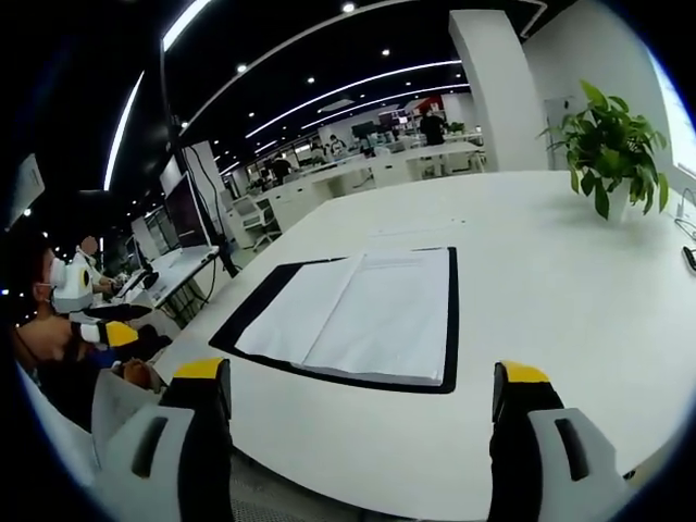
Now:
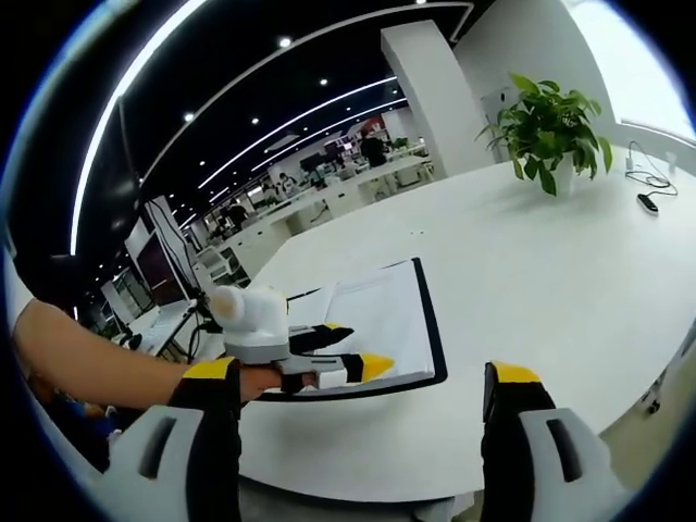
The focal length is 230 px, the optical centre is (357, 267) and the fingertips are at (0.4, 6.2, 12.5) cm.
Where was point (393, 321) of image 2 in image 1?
[412, 311]
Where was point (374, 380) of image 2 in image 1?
[376, 372]
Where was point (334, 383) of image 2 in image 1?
[336, 364]
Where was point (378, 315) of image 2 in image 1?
[400, 301]
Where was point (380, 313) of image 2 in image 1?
[401, 299]
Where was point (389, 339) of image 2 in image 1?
[404, 331]
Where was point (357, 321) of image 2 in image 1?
[376, 301]
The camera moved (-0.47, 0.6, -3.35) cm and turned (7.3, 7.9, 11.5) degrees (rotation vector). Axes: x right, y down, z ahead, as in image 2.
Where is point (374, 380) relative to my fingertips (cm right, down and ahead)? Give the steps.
In image 1: (376, 372)
Lens distortion: too large to triangulate
Depth by eye ≈ 26.4 cm
Right of the camera ≈ 2.2 cm
Down from the camera ≈ 14.2 cm
Offset = (right, down, depth) − fingertips = (2.2, 14.2, 26.4) − (0.4, 6.2, 12.5) = (1.8, 8.0, 13.9) cm
Between the fingers? no
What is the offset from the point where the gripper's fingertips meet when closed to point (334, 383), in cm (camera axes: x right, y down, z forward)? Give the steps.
In image 1: (336, 364)
Lens distortion: too large to triangulate
Depth by eye ≈ 23.0 cm
Right of the camera ≈ -2.5 cm
Down from the camera ≈ 12.8 cm
Offset = (right, down, depth) − fingertips = (-2.5, 12.8, 23.0) − (0.4, 6.2, 12.5) = (-2.9, 6.6, 10.5) cm
Between the fingers? no
